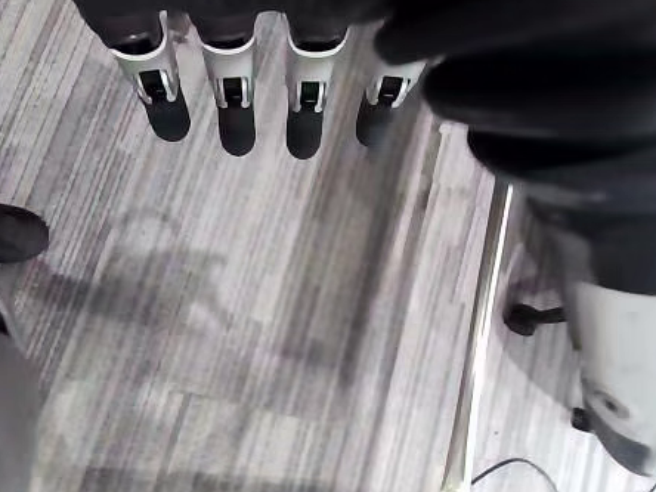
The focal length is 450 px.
From where the picture was taken, point 266,237 is about 638 millimeters away.
Relative to the camera, point 328,491 sits at a depth of 691 millimeters.
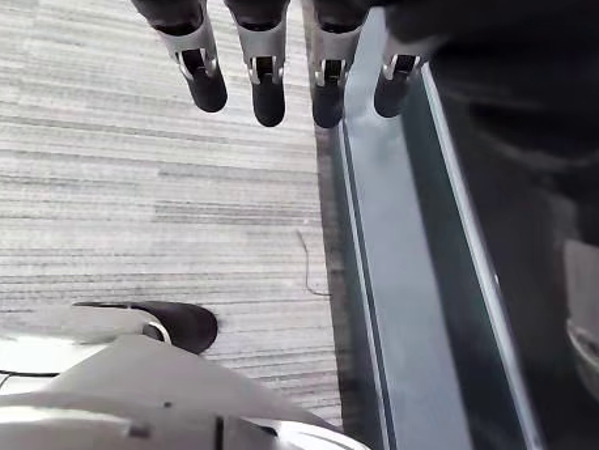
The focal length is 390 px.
From where the picture was taken, point 185,249 is about 552 millimeters away.
Relative to the camera, point 391,195 sits at a depth of 521 millimeters.
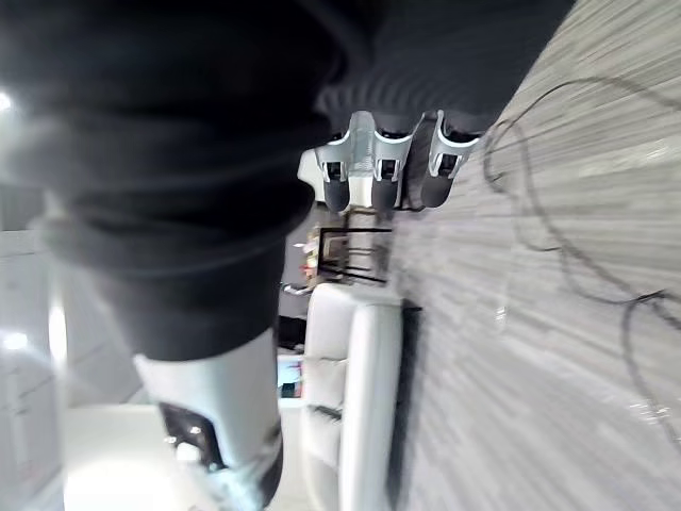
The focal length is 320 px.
From where the picture was taken, point 99,229 is about 61 millimeters away.
Relative to the camera, point 186,385 sits at a depth of 90 millimeters.
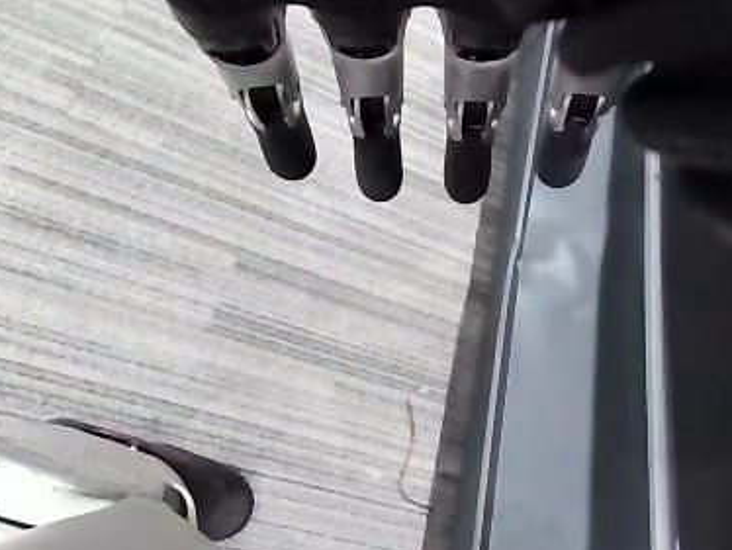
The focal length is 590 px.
From where the picture was taken, point 374,212 is about 677 millimeters away.
Relative to the camera, point 550,484 sits at a depth of 464 millimeters.
